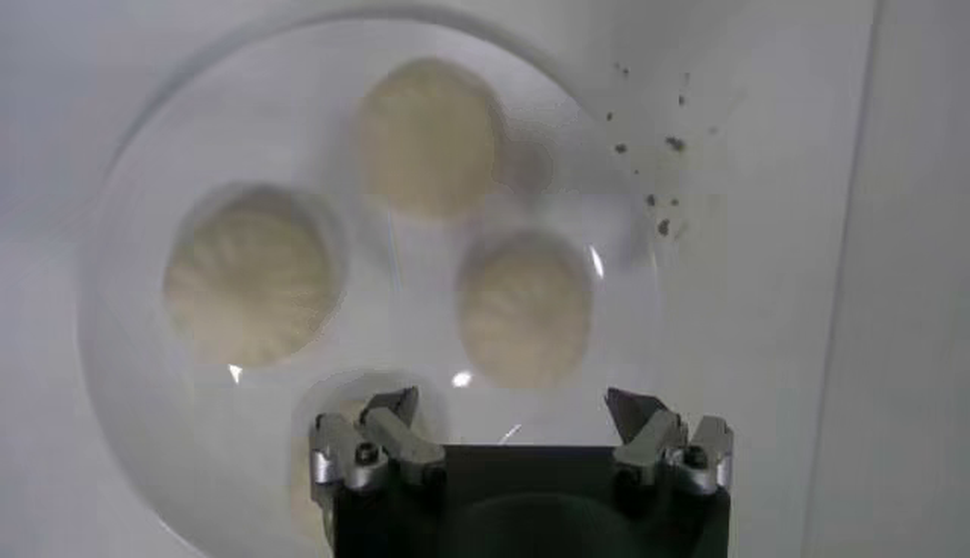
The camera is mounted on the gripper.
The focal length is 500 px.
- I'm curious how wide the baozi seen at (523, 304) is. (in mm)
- The true width of the baozi seen at (523, 304) is 87 mm.
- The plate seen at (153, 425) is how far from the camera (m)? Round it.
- The camera is separated from the plate seen at (153, 425) by 0.27 m.
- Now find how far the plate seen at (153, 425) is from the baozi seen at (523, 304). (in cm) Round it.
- The distance of the baozi seen at (523, 304) from the plate seen at (153, 425) is about 22 cm.
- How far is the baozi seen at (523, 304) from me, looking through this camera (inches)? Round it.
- The baozi seen at (523, 304) has a depth from the camera of 12 in.
